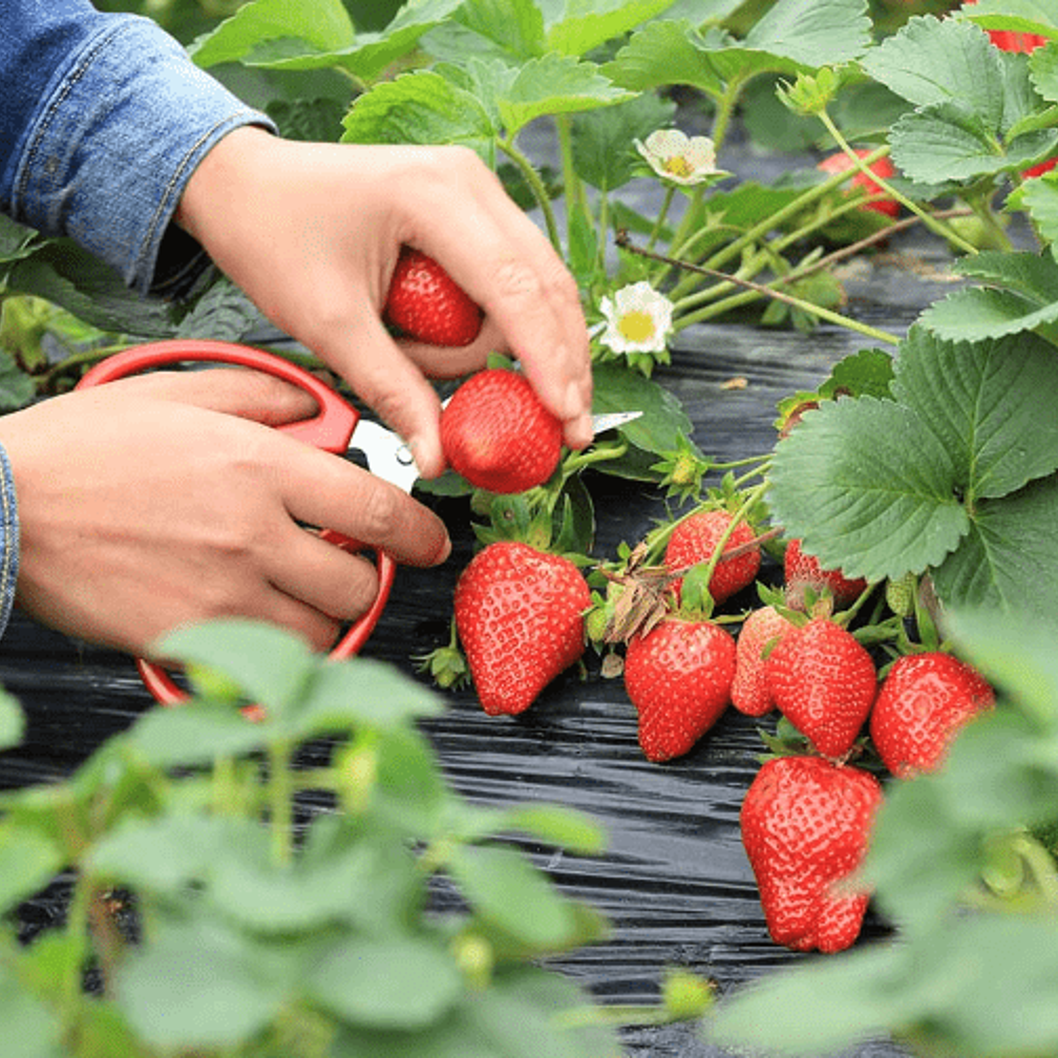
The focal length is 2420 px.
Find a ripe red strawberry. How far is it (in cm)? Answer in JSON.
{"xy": [809, 849], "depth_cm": 57.4}
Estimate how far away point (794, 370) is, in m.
0.76
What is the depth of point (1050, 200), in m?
0.60
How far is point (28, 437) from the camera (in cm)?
61.8
